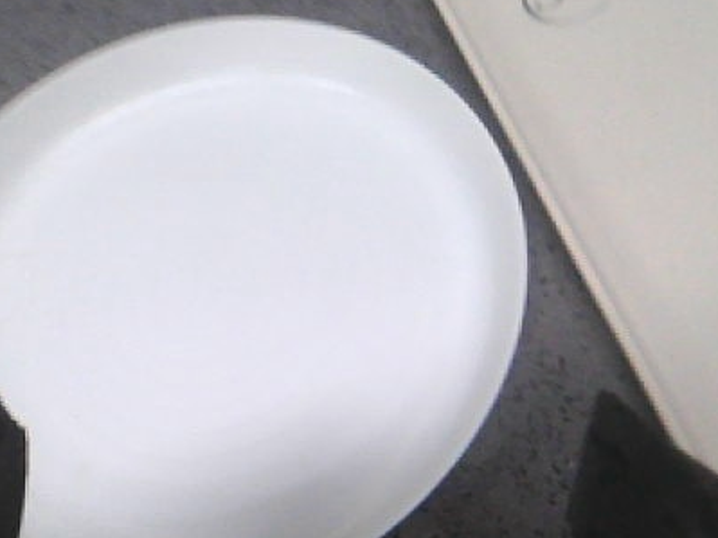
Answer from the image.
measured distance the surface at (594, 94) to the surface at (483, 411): 0.113 m.
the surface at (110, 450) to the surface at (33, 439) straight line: 0.024 m.
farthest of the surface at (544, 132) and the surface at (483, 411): The surface at (544, 132).
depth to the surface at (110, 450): 0.241 m.
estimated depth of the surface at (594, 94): 0.273 m.
